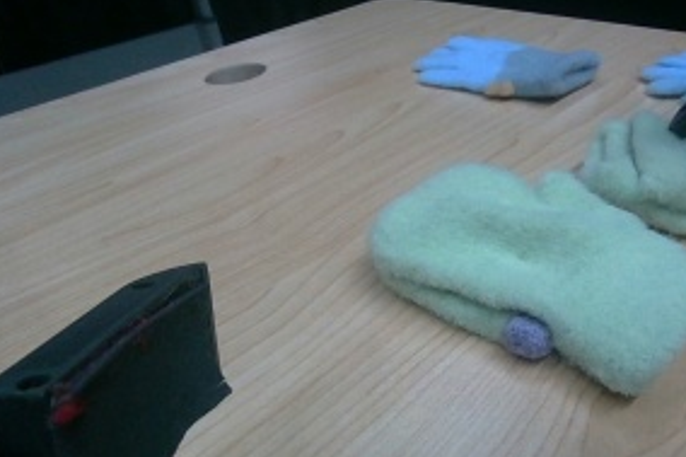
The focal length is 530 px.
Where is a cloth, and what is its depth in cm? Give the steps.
Location: (496, 250)
Edge pixels: (408, 192), (685, 344)
Size in the image = sqrt((685 - 408)^2 + (344 - 192)^2) = 316 px
Actual size: about 10.8 cm
Distance = focal length * actual size / size in the image = 530 * 10.8 / 316 = 18.1 cm
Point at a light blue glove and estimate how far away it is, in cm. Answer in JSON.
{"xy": [496, 68], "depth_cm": 34.5}
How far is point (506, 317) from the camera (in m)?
0.17
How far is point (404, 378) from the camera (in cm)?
16.4
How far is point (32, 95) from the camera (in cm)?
141.7
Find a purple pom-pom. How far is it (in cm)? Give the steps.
Location: (525, 334)
Edge pixels: (503, 337), (549, 337)
Size in the image = 549 - 503 = 46 px
Actual size: about 1.4 cm
Distance = focal length * actual size / size in the image = 530 * 1.4 / 46 = 16.1 cm
